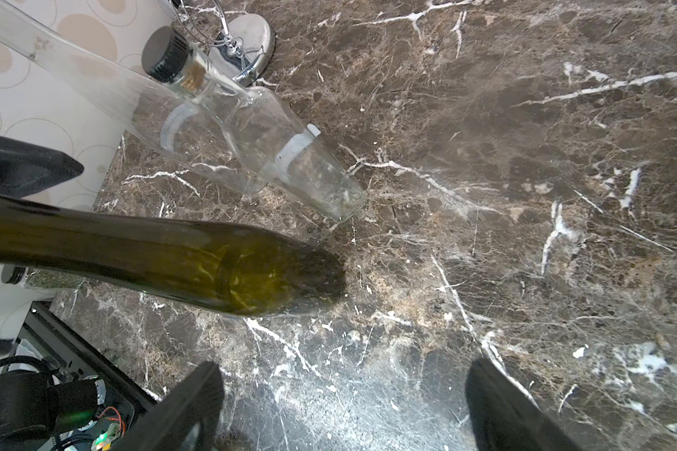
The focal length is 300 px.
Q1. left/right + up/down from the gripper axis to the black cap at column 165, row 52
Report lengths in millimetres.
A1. Left by 99 mm and up by 84 mm

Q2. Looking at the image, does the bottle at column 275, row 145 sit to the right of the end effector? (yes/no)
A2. No

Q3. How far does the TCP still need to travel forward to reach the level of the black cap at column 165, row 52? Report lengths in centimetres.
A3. Approximately 11.7 cm

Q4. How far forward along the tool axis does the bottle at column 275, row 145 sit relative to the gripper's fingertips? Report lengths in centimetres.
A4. Approximately 16.7 cm

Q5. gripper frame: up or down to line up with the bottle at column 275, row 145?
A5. Up

